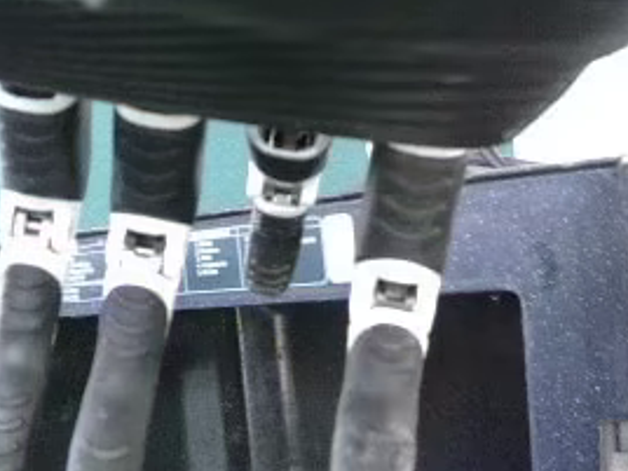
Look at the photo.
viewer distance to the spot at (565, 387): 9 inches.
greater camera distance (the spot at (589, 340), the spot at (296, 411)): The spot at (296, 411).
d(the spot at (296, 411), the spot at (537, 408)): 17 inches.
line length the spot at (565, 387) to the spot at (244, 406): 17 inches.
3D dist the spot at (263, 376) to the spot at (469, 415): 7 inches.
the spot at (537, 408) depth estimate: 10 inches.
the spot at (469, 415) depth value: 23 inches.
